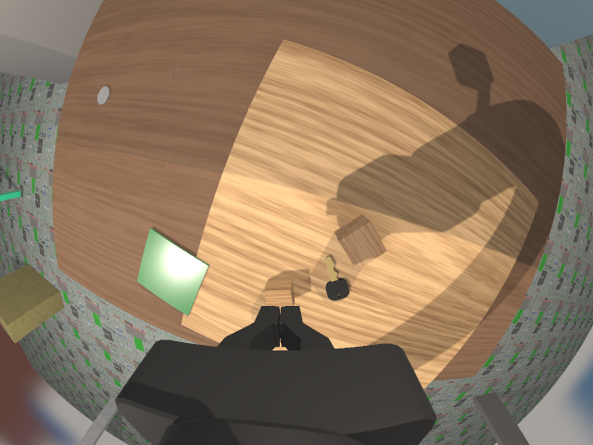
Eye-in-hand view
### How far away does pixel (x=333, y=115) sit from the point where this was shot (meters)? Just the number.
0.19

### Find the distance between the tile near (x=170, y=272) and the key near (x=335, y=283). [meters] Just the number.
0.18

### How far from the cube near (x=280, y=292) is the coin near (x=103, y=95) (meters)? Just the number.
0.32

### Q: distance between pixel (x=487, y=251) and pixel (x=107, y=317) (meters)? Just the number.
1.76

### the depth at the coin near (x=103, y=95) (meters)? Just the number.
0.19

### Determine the distance from pixel (x=466, y=413) to pixel (x=214, y=243). [meters] Just the number.
2.57

### For this image, determine the depth of the cube near (x=280, y=292). [meters] Just the number.
0.21

### Give me the depth of pixel (x=487, y=251). [meters] Just the number.
0.22

